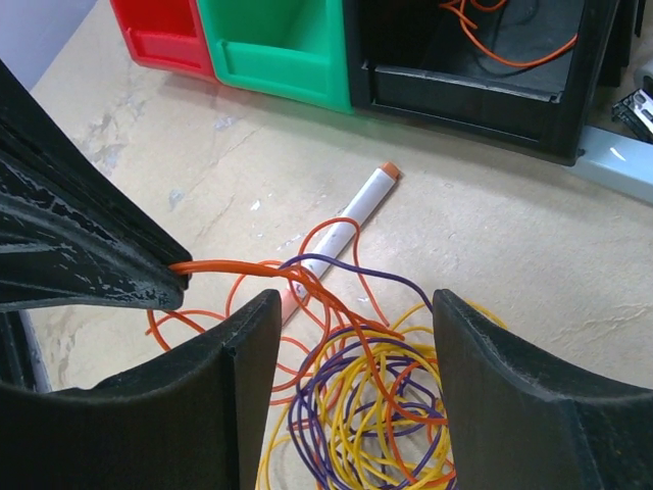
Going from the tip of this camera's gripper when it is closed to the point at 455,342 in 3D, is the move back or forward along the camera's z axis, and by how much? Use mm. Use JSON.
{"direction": "back", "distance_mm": 39}

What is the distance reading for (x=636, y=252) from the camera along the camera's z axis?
18.0 cm

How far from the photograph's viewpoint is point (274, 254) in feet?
0.934

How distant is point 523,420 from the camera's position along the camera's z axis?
64 mm

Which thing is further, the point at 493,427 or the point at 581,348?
the point at 581,348

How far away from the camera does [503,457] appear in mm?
73

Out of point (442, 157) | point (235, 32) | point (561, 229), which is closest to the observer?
point (561, 229)

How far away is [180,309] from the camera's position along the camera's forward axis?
312mm

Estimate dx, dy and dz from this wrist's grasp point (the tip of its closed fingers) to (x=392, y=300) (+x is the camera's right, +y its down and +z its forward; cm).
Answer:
(2.5, 1.2, 8.4)

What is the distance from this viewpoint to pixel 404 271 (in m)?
0.235

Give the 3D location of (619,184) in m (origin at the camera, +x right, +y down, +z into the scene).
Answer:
(0.126, -0.026, 0.180)

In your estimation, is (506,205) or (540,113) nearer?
(540,113)

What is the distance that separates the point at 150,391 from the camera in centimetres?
6.6

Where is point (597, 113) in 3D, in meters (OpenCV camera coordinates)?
(0.129, -0.063, 0.201)

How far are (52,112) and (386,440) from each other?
507 mm

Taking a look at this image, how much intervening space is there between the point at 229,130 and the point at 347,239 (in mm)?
150

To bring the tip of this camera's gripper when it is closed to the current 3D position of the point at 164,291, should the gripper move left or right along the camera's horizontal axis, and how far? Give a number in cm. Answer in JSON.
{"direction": "left", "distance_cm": 5.6}

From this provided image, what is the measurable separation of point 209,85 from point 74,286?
28.8 cm

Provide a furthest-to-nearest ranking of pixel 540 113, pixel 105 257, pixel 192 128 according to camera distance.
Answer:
pixel 192 128, pixel 540 113, pixel 105 257

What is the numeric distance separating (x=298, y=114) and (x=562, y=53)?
16.8 centimetres

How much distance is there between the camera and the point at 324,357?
240mm

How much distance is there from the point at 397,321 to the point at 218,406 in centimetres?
15.4

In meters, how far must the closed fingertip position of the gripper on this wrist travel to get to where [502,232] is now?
0.103

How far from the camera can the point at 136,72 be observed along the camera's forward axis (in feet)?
1.455

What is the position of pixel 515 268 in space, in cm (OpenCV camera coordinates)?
(9.0, 1.1, 20.5)

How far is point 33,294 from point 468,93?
0.181m

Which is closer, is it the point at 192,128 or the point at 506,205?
the point at 506,205
